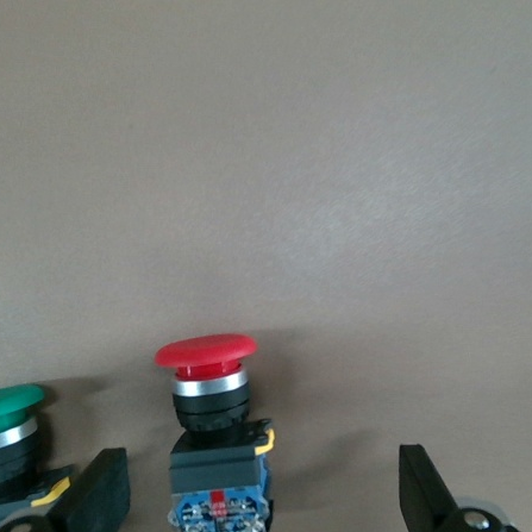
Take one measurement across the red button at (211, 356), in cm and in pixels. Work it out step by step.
Actual span ~ 3.6 cm
Edges: (158, 365), (254, 350)
Span in the image = sqrt((254 - 158)**2 + (365 - 350)**2) = 97 px
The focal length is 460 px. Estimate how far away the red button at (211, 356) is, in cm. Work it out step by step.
Depth = focal length * actual span / span in the image = 460 * 3.6 / 97 = 17.1 cm
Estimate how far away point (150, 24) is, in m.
0.197
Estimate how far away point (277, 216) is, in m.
0.197
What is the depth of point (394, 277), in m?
0.197
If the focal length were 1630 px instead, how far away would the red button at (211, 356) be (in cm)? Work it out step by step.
Depth = focal length * actual span / span in the image = 1630 * 3.6 / 97 = 60.5 cm
